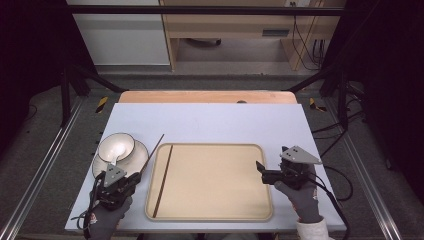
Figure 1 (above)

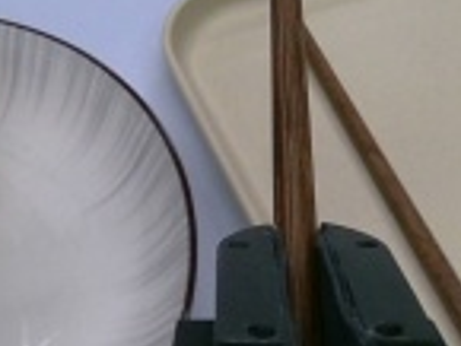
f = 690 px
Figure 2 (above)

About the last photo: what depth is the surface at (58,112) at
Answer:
0.209 m
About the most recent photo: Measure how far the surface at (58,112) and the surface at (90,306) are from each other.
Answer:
0.064 m
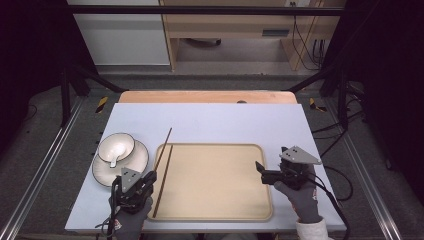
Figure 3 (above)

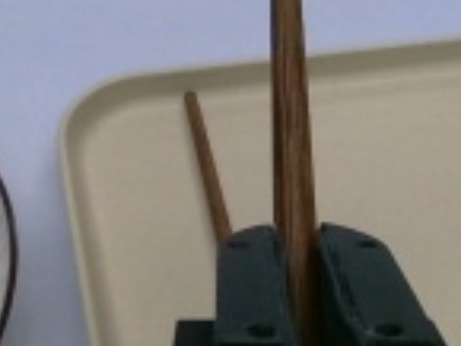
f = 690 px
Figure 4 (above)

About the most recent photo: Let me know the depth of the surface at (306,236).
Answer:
0.105 m
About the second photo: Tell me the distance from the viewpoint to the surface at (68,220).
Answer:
0.193 m
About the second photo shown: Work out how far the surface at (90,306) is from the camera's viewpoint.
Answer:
0.175 m
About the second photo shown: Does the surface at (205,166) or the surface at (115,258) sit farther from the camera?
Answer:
the surface at (205,166)
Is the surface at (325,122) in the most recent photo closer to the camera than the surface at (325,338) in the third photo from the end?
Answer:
no
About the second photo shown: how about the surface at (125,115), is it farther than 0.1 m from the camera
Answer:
yes
